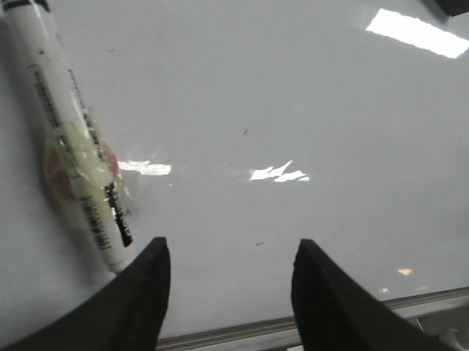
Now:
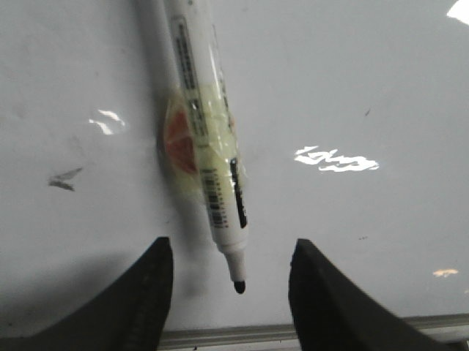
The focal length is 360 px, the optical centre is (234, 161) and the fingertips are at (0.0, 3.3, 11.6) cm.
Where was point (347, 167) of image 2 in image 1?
[235, 181]
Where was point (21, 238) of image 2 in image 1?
out of view
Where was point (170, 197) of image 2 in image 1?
[61, 227]
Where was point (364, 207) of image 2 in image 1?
[257, 214]
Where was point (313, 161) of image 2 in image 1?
[201, 179]
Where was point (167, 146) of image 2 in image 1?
[48, 180]
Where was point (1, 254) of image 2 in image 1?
out of view
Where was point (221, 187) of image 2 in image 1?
[99, 212]
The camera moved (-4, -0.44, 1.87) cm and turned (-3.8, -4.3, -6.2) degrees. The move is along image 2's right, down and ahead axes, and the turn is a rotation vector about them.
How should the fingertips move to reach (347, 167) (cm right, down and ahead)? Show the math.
Match in image 1: (235, 181)
Lens distortion: small
With the camera's turn undone = (235, 181) rotated by (3.8, 4.3, 6.2) degrees = (261, 159)
Shift in x = 261 - 347 = -86 px
Pixels from centre = 261 - 234 = 27 px
Depth = (focal length * move right - pixels from centre * move ahead) / shift = (360 * (-4) - 27 * 1.87) / (-86) = (-1440 - 50.49) / (-86) = -1490.49 / (-86) = 17.3 cm
Right of the camera = (x - centre x) * depth / focal length = (347 - 234) * 17.3 / 360 = 5.4 cm
Down from the camera = (y - centre y) * depth / focal length = (167 - 161) * 17.3 / 360 = 0.3 cm
Offset = (right, down, depth) - fingertips = (5.4, 0.3, 17.3) - (0.0, 3.3, 11.6) = (5.4, -3.0, 5.7) cm
Would closing now pinch that exact spot? no
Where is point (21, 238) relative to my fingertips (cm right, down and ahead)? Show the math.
Match in image 1: out of view, so can't triangulate
Depth by eye: about 12.2 cm
Right of the camera = (x - centre x) * depth / focal length = (21 - 234) * 12.2 / 360 = -7.2 cm
Down from the camera = (y - centre y) * depth / focal length = (238 - 161) * 12.2 / 360 = 2.6 cm
Offset = (right, down, depth) - fingertips = (-7.2, 2.6, 12.2) - (0.0, 3.3, 11.6) = (-7.2, -0.7, 0.6) cm
Would closing now pinch that exact spot? no
